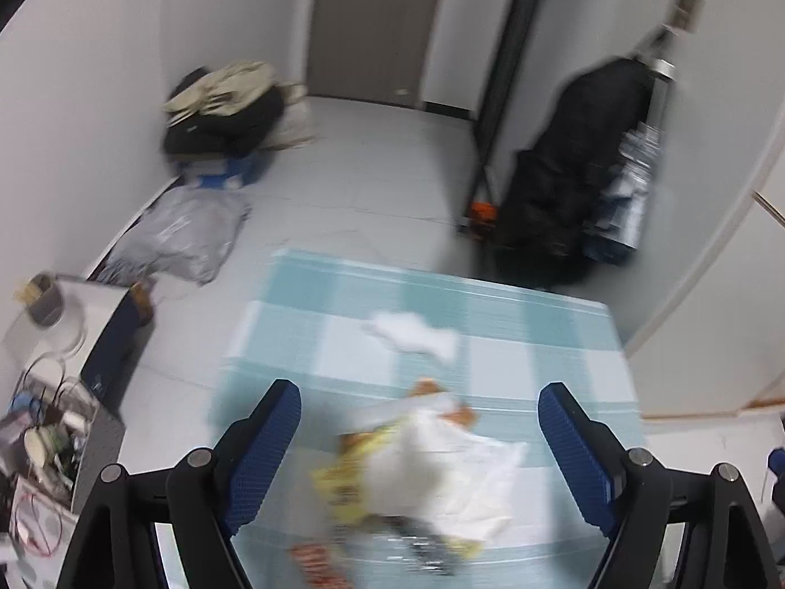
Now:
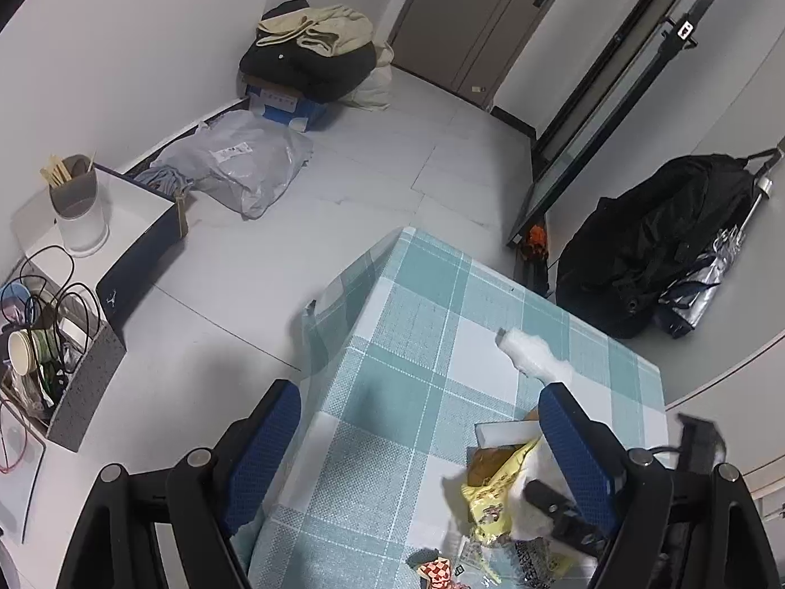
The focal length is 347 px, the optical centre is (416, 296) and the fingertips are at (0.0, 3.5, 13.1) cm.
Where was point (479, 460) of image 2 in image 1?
[347, 446]
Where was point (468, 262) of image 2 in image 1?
[340, 263]
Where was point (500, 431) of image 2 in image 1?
[372, 415]
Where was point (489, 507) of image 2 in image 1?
[343, 487]
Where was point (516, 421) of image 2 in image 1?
[391, 401]
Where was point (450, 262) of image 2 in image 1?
[320, 269]
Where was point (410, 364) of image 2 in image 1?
[278, 370]
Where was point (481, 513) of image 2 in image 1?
[330, 495]
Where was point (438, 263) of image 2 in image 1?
[308, 274]
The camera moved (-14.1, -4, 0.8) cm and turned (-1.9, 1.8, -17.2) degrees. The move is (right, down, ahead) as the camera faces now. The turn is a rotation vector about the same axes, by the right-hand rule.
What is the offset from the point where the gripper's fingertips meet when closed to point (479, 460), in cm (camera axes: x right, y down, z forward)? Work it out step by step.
In image 1: (347, 446)
Lens distortion: too large to triangulate
Depth by eye ≈ 24.5 cm
Right of the camera ≈ 4.8 cm
Down from the camera ≈ 12.7 cm
Offset = (right, down, depth) − fingertips = (4.8, 12.7, 24.5) − (0.0, 3.5, 13.1) = (4.8, 9.2, 11.4) cm
Would the fingertips close on that exact spot? no
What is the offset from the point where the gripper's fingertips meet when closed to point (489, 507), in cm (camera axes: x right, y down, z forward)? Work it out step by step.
In image 1: (343, 487)
Lens distortion: too large to triangulate
Depth by eye ≈ 19.7 cm
Right of the camera ≈ 4.8 cm
Down from the camera ≈ 14.0 cm
Offset = (right, down, depth) − fingertips = (4.8, 14.0, 19.7) − (0.0, 3.5, 13.1) = (4.8, 10.5, 6.6) cm
Would the fingertips close on that exact spot? no
